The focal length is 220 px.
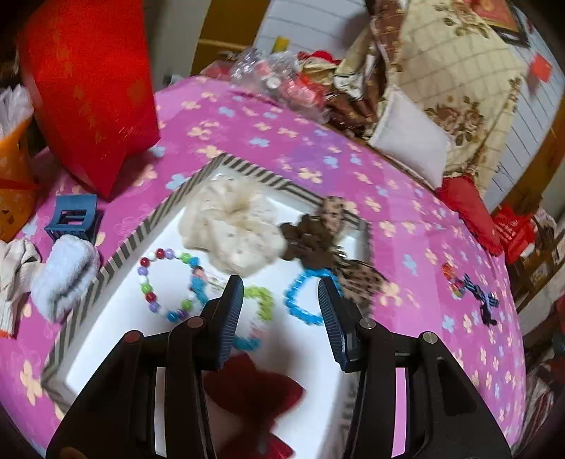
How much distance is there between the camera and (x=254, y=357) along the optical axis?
15.9cm

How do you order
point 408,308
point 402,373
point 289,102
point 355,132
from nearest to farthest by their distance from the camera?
point 402,373, point 408,308, point 289,102, point 355,132

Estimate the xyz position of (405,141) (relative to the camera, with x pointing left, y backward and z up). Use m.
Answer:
(-0.526, -0.742, 0.375)

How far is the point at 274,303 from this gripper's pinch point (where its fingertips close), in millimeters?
77

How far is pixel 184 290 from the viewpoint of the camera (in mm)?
176

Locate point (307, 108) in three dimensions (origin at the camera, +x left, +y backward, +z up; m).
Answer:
(-0.096, -0.668, 0.427)

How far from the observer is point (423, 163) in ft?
2.440

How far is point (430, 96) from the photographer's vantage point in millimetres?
694

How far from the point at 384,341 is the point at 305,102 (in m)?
0.787

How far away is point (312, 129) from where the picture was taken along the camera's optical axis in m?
0.560

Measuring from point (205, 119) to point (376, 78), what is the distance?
73.8 cm

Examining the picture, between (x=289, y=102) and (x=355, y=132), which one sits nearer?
(x=289, y=102)

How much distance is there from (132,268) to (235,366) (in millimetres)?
127

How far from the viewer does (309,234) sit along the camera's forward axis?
0.232 m

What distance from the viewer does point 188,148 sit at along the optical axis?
31.8cm

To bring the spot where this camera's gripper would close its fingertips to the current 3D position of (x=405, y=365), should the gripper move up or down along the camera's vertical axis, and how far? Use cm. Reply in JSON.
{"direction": "down", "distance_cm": 1.8}

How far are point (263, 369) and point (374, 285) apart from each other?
0.440ft

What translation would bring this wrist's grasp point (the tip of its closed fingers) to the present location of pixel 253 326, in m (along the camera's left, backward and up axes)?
(0.022, -0.048, -0.049)

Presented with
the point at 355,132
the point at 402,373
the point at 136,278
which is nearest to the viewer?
the point at 136,278

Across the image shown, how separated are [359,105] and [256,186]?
2.324 ft

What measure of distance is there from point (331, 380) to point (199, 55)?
142.0cm

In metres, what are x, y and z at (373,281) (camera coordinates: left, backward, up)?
(-0.096, -0.204, -0.052)

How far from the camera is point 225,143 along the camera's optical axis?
0.361 m

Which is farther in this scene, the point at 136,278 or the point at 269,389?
the point at 136,278

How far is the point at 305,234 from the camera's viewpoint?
23.0cm

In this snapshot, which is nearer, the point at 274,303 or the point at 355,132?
the point at 274,303

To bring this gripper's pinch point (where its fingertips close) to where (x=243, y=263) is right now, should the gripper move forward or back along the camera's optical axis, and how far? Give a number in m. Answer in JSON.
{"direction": "forward", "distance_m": 0.061}
